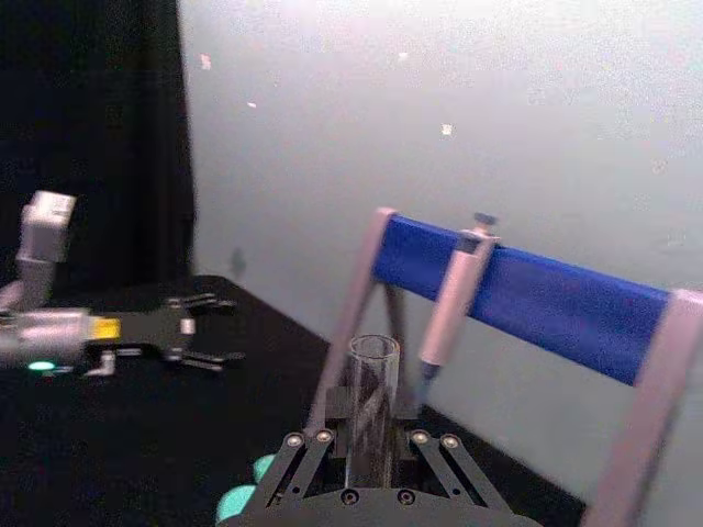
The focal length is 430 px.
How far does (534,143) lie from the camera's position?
43.9cm

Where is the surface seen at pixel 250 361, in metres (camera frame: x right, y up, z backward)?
(-0.148, -0.148, -0.654)

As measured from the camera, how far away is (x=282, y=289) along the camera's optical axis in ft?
2.684

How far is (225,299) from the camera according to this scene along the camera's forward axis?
2.842 feet

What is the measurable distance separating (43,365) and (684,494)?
0.597m

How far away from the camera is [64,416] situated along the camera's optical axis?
1.679 ft

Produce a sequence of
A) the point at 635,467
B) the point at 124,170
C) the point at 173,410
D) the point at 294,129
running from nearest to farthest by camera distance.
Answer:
the point at 635,467, the point at 173,410, the point at 294,129, the point at 124,170

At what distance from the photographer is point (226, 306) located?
1.657 feet

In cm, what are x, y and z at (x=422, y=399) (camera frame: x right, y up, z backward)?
(6.7, -12.4, -39.4)

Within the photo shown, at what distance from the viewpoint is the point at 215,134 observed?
906 millimetres

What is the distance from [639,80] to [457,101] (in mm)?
181

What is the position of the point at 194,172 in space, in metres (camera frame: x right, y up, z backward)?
(-0.359, 0.212, -1.007)

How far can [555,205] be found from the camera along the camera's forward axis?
435mm

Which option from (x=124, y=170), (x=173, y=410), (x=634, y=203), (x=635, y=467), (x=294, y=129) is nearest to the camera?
(x=635, y=467)

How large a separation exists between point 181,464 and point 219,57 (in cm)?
74.0

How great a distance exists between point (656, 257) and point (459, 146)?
22.9 cm

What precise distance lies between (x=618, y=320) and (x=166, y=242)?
0.952 meters

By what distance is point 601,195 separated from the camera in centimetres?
40.2

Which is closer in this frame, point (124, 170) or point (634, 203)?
point (634, 203)

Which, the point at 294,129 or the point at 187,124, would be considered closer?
the point at 294,129

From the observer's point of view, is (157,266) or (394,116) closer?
(394,116)

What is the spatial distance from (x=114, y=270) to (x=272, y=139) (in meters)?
0.511

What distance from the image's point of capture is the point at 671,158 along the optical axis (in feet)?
1.179
